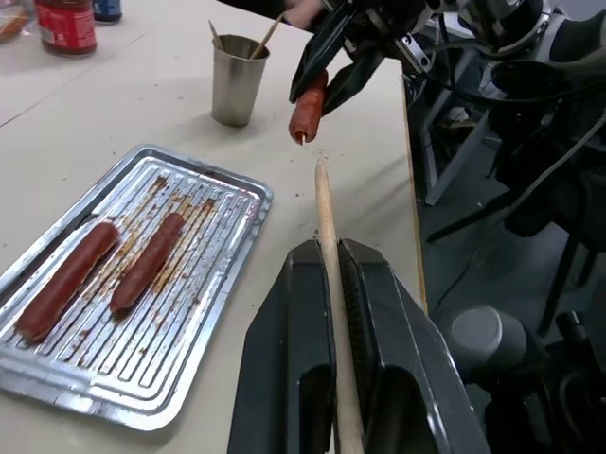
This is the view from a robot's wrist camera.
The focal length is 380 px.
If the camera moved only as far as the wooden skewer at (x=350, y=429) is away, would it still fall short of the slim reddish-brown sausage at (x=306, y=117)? Yes.
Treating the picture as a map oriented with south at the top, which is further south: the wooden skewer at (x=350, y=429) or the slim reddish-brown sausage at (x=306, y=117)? The slim reddish-brown sausage.
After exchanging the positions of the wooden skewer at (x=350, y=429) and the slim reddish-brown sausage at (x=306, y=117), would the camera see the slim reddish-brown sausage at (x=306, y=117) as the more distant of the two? No.
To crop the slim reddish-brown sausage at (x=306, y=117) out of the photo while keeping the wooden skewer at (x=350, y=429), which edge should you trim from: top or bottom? Top.
